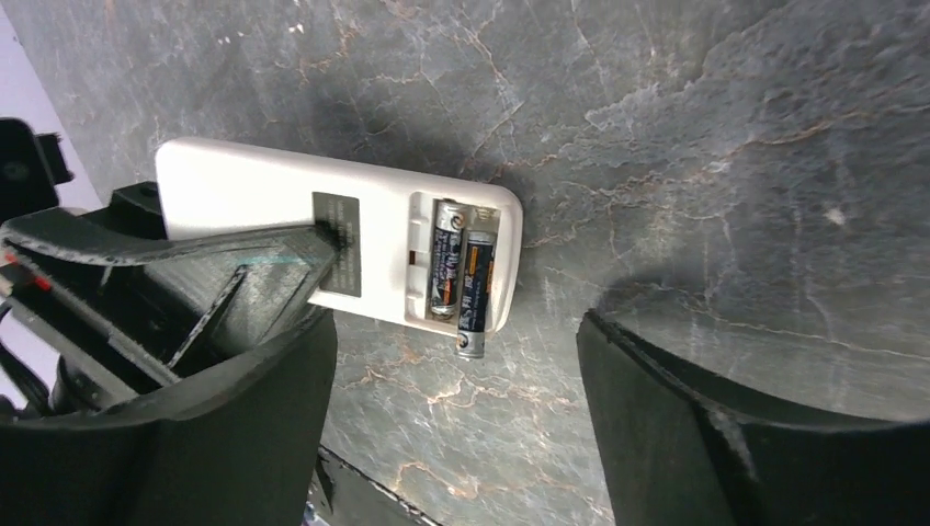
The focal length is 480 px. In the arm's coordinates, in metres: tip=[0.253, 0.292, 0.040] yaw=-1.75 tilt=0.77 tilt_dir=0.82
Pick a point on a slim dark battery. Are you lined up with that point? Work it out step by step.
Slim dark battery: at (479, 249)
Going straight down, the gripper lands at: (471, 308)
Gap right in the image ≈ 0.000 m
Gap up in the image ≈ 0.019 m
Image right, in the arm's axes = (cos(yaw), sin(yaw)) = (cos(-1.75), sin(-1.75)) = (-0.178, -0.984)
Image up, in the arm's axes = (-sin(yaw), cos(yaw)) = (0.984, -0.178)
Move = gap right × image right + gap up × image up = 0.000 × (-0.178, -0.984) + 0.019 × (0.984, -0.178) = (0.019, -0.003) m
Goal = tip + move = (0.253, 0.292) + (0.019, -0.003) = (0.272, 0.289) m
Length of the move = √(0.019² + (-0.003)²) = 0.019 m
Lined up (within 0.02 m)? 0.019 < 0.02, so yes
